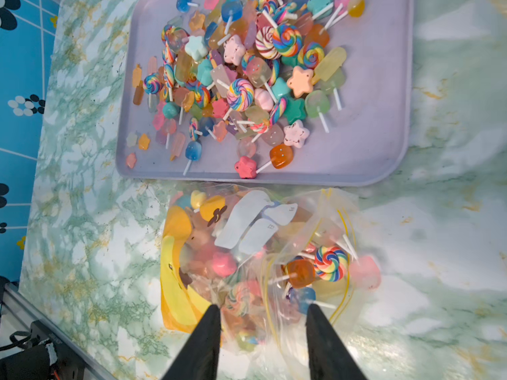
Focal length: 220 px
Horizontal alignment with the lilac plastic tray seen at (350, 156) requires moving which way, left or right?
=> right
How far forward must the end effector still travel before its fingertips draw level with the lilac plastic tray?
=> about 11.8 centimeters
